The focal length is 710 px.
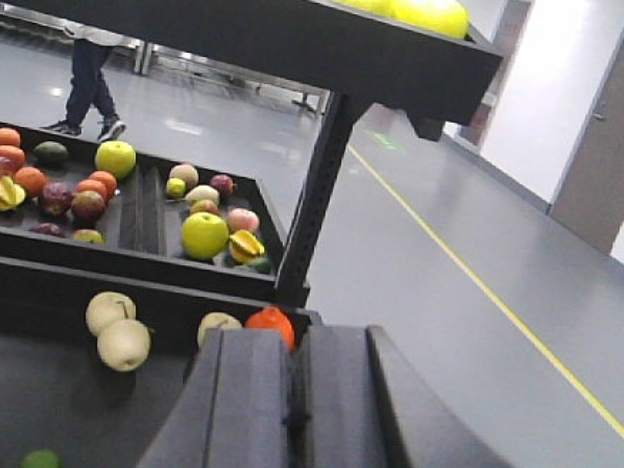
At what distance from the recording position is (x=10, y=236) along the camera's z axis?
1316 millimetres

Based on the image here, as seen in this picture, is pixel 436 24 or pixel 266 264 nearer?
pixel 436 24

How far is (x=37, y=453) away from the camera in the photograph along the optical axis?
2.833ft

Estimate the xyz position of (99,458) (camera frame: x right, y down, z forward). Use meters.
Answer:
(-0.283, 0.298, 0.951)

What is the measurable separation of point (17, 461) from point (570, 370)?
301.3cm

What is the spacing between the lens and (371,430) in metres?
0.094

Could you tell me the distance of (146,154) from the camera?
6.561 ft

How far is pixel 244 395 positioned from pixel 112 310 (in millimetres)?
1144

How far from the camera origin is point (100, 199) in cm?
162.0

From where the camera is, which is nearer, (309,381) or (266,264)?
(309,381)

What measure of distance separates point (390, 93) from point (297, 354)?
790 mm

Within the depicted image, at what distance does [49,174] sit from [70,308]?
2.225 feet

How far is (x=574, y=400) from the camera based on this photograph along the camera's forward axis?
10.333 ft

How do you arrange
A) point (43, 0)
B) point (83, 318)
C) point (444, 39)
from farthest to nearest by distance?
point (83, 318), point (444, 39), point (43, 0)

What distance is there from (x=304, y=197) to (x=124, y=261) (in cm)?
38.3

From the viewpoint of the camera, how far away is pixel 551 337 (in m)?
3.761

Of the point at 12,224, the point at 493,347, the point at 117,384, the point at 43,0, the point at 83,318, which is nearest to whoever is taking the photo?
the point at 43,0

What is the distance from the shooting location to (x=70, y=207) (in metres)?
1.620

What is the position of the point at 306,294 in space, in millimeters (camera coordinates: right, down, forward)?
(-12, 122, 1421)

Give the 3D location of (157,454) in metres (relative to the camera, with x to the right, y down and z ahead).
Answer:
(-0.019, 0.026, 0.086)

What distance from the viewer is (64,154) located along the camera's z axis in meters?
1.920

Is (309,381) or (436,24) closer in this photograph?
(309,381)

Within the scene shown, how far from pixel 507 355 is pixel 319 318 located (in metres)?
2.360
